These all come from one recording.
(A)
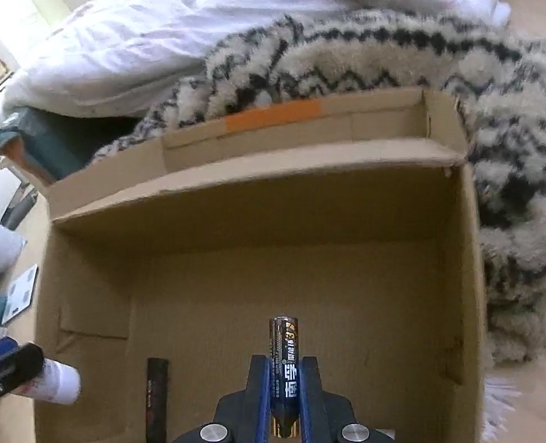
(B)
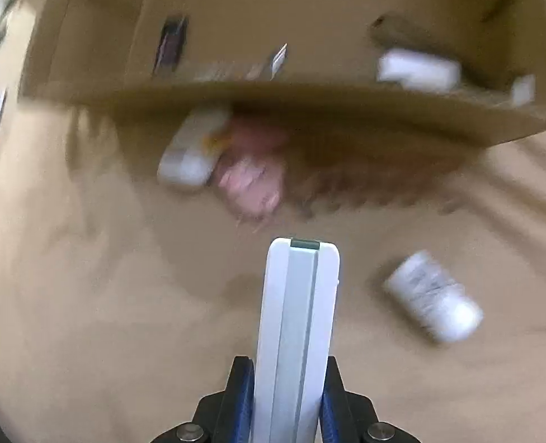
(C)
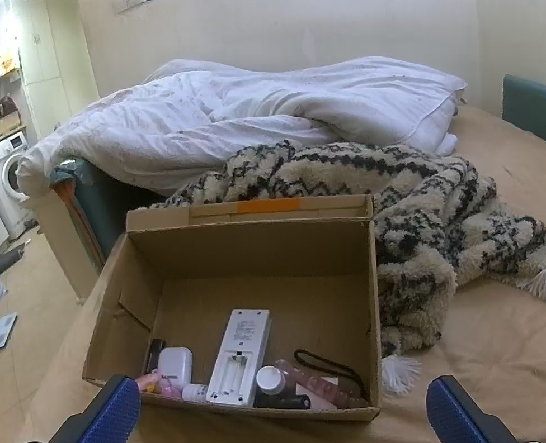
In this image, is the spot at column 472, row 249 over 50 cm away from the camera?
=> No.
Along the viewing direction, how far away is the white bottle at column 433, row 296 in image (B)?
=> 16.1 cm.
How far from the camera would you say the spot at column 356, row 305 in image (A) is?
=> 21.8 cm.
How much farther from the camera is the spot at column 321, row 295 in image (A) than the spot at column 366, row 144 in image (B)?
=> 4.0 cm.
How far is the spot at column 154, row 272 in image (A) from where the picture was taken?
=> 28.5 cm.
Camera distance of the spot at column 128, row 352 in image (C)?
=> 32.7 cm.
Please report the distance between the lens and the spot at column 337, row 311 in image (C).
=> 36.1 cm.
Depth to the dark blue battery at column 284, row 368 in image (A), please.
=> 10.8 cm.
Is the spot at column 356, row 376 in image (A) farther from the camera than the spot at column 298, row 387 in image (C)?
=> No.
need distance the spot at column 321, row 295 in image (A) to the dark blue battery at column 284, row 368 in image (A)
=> 12.6 cm.
